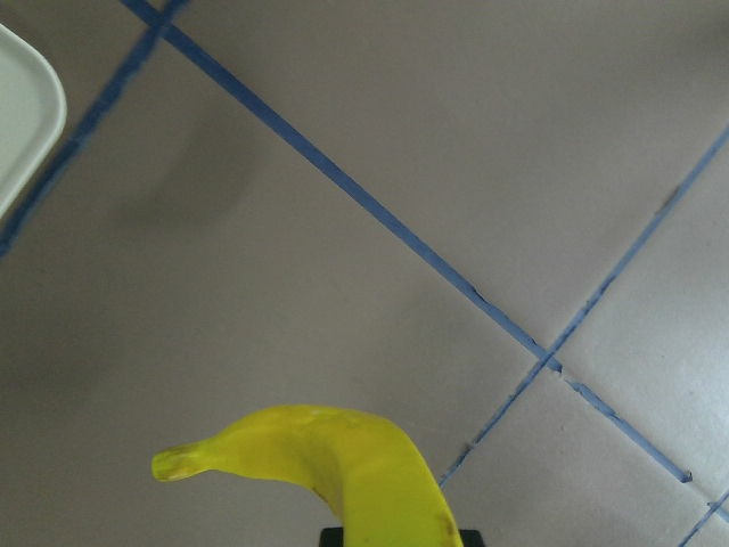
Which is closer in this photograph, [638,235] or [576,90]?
[576,90]

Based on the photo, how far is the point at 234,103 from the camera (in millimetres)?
334

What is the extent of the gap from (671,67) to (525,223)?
0.175 meters

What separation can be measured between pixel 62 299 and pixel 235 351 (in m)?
0.118

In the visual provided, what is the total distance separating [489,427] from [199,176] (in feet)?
1.117

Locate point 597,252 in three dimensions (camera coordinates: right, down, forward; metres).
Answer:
(0.206, -0.021, 0.470)

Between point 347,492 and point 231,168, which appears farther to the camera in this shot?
point 231,168

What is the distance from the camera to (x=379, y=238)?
1.303ft

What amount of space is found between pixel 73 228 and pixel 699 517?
770 millimetres

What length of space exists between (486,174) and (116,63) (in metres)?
0.263

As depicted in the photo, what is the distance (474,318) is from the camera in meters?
0.449

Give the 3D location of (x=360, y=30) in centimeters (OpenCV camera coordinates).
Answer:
(-0.3, -16.0, 34.5)

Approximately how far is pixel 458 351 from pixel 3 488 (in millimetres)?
353

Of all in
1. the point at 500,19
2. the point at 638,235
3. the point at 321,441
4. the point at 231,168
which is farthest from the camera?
the point at 638,235

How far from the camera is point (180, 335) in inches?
14.61

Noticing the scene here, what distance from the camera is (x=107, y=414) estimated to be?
0.372m

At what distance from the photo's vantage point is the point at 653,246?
1.606 ft

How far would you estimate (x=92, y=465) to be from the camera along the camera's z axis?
38.1 cm

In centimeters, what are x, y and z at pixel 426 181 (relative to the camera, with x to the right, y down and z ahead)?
(4.6, -7.1, 39.5)

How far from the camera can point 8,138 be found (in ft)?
0.980

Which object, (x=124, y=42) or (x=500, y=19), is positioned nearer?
(x=124, y=42)

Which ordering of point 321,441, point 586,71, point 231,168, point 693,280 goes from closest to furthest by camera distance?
point 321,441, point 231,168, point 586,71, point 693,280

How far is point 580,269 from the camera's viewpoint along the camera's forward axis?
470 millimetres
